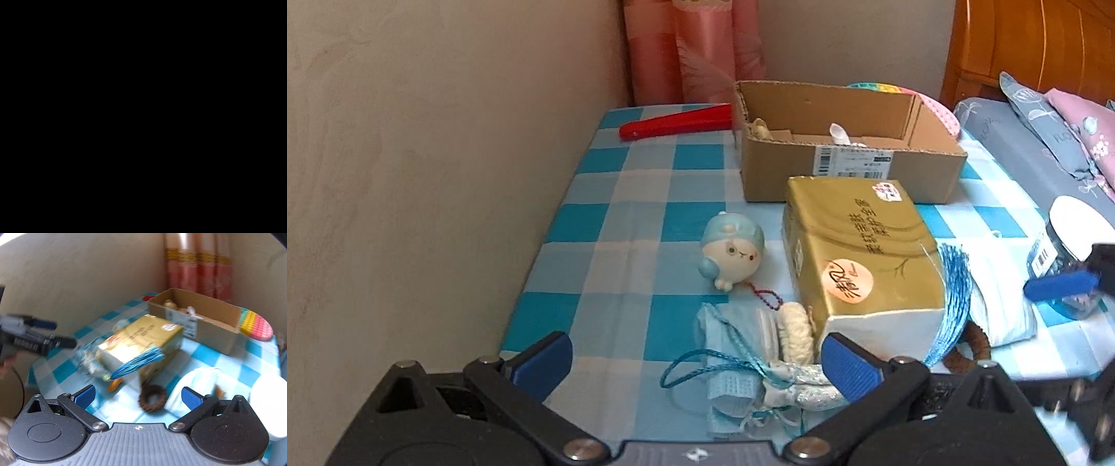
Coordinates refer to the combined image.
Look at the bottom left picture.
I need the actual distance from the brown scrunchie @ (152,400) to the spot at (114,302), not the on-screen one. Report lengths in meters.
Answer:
Looks like 0.394 m.
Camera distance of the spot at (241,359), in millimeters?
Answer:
The depth is 239 mm.
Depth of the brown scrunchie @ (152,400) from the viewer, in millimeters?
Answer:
Looks like 204 mm.
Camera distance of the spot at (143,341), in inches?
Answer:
8.5 in.
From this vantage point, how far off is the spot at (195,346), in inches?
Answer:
I'd say 11.2 in.
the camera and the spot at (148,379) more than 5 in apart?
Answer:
yes
